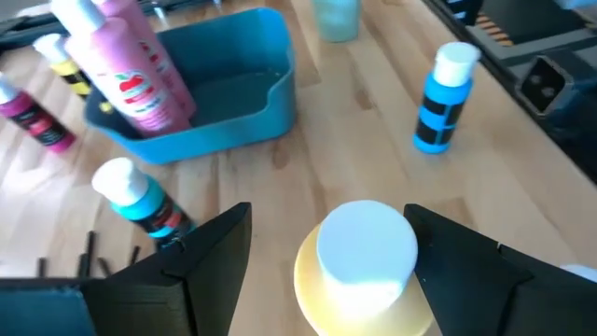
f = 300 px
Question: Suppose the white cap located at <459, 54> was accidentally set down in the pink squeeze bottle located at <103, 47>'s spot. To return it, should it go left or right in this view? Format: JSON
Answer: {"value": "right"}

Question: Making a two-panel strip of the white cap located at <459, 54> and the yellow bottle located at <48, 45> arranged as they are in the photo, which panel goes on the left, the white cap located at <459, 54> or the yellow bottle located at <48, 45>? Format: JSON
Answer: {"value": "the yellow bottle"}

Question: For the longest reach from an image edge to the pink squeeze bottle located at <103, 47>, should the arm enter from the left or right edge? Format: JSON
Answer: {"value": "right"}

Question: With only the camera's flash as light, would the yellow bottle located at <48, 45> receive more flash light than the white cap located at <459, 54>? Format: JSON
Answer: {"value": "no"}

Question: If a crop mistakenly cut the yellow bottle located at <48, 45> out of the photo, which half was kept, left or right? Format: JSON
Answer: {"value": "right"}

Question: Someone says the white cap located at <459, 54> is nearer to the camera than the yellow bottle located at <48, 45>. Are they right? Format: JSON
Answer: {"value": "yes"}

